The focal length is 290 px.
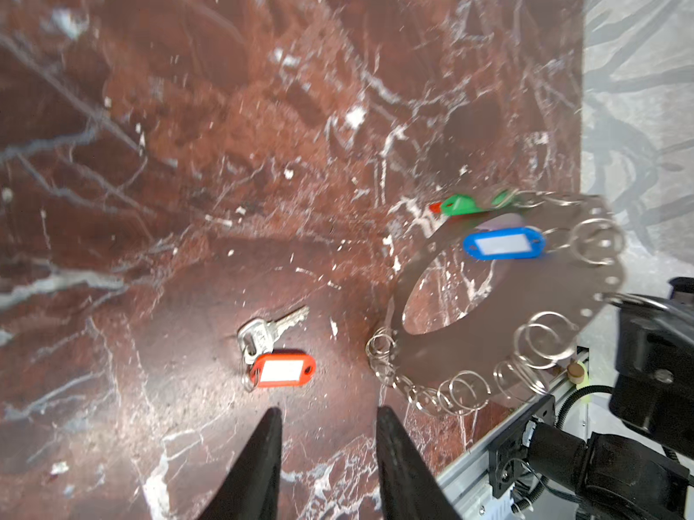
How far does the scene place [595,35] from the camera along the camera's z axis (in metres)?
0.606

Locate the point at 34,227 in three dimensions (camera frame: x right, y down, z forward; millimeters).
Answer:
(-141, -14, 122)

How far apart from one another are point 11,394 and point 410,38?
356mm

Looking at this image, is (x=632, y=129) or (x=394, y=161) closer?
(x=394, y=161)

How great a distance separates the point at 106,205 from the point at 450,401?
22.1cm

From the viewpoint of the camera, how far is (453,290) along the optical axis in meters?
0.333

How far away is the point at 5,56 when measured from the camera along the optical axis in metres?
0.115

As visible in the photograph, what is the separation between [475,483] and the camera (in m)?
0.377

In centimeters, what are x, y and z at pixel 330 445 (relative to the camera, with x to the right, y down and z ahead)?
(-1.4, 13.7, 23.1)

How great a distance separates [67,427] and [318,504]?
0.178 meters

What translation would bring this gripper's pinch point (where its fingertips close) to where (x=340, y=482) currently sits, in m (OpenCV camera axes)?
(0.000, 0.120, 0.145)

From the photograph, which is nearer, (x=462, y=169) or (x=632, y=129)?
(x=462, y=169)

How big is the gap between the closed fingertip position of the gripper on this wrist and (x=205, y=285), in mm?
114

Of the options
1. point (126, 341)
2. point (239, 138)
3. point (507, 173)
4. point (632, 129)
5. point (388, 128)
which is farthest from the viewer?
point (632, 129)

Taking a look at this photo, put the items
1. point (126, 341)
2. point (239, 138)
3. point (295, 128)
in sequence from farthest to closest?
1. point (295, 128)
2. point (239, 138)
3. point (126, 341)

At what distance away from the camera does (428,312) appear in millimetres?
305

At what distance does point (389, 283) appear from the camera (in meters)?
0.267

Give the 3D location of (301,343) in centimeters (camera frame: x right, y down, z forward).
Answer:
(-3.4, 5.7, 21.2)

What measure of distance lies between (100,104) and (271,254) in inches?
4.47

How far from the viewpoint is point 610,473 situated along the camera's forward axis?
349mm

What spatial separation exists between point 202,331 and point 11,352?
0.259 feet

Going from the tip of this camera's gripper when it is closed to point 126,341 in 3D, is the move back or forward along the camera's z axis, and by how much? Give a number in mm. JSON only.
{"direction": "forward", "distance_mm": 51}

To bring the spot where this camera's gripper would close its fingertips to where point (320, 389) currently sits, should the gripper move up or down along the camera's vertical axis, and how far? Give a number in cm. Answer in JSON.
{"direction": "down", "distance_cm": 4.2}

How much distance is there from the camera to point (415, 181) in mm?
285

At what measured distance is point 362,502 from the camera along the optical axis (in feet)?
0.842

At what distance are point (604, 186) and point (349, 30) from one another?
0.637 metres

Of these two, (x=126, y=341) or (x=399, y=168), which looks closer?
(x=126, y=341)
